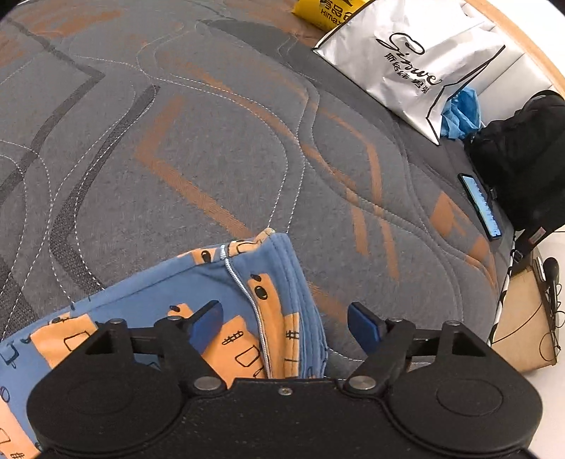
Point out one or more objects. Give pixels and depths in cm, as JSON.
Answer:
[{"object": "white printed shopping bag", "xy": [413, 59], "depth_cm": 35.0}]

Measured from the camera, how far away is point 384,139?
1.246 ft

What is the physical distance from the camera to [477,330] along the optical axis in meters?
0.289

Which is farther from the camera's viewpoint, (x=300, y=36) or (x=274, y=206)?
(x=300, y=36)

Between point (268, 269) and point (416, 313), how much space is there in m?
0.177

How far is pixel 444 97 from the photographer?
46.8 centimetres

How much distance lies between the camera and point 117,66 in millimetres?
219

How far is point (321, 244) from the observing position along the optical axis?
228mm

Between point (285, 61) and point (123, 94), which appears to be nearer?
point (123, 94)

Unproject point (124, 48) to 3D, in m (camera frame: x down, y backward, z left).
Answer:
(-0.275, -0.239, 0.231)

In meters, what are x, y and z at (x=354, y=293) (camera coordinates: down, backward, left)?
(0.044, -0.219, -0.057)

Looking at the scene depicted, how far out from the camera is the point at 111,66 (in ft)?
0.706

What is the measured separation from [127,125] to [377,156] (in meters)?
0.314

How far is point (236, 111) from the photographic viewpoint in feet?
0.856

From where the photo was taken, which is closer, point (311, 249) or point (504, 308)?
point (311, 249)

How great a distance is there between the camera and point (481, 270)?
358 millimetres

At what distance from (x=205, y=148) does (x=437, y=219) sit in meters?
0.330

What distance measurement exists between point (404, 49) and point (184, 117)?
40.3cm
